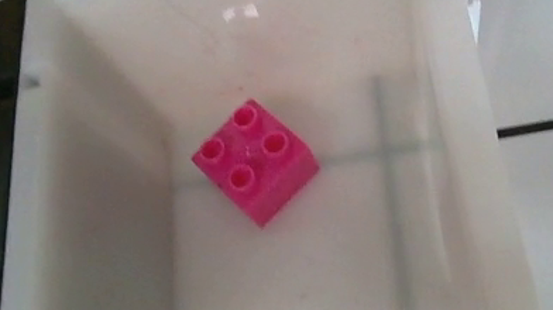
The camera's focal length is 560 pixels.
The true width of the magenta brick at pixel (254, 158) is 3.7 centimeters.
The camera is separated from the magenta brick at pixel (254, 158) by 19.4 centimeters.
